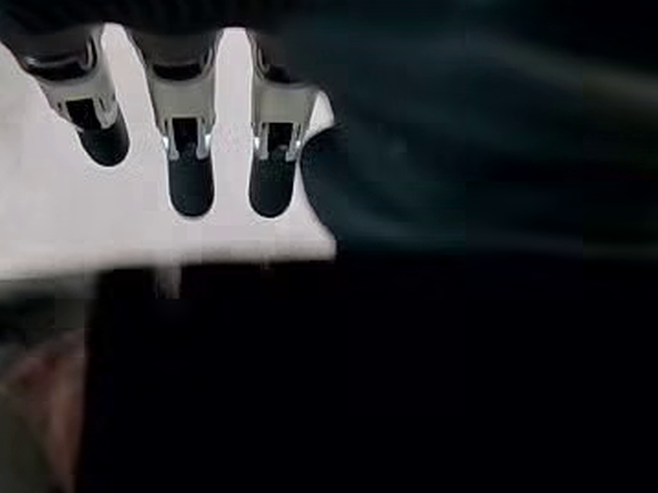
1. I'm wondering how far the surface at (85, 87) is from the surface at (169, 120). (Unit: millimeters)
About 33 millimeters.
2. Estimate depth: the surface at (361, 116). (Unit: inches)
It's roughly 2.5 inches from the lens.
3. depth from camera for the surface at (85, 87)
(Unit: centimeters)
13.8 centimeters or so.
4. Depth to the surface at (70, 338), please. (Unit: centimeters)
The surface at (70, 338) sits about 11.1 centimeters away.
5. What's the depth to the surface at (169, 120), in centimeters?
Roughly 16.8 centimeters.
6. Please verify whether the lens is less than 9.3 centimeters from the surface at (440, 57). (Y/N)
Y
